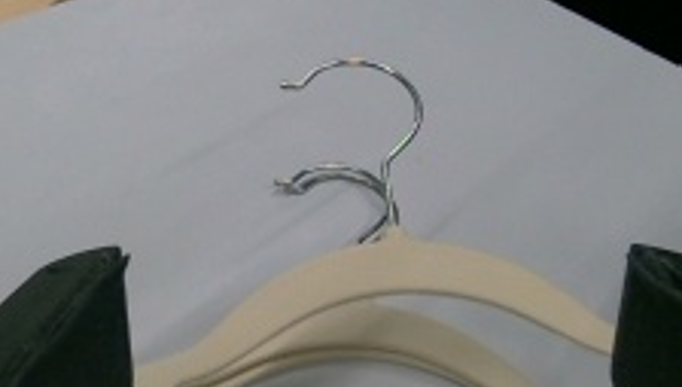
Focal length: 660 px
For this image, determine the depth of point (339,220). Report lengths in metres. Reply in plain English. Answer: It's roughly 0.294 metres from the lens.
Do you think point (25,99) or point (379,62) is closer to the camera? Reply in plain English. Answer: I'd say point (25,99).
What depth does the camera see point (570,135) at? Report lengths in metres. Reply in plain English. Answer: That's 0.368 metres.
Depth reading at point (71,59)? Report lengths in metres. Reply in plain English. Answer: That's 0.345 metres.
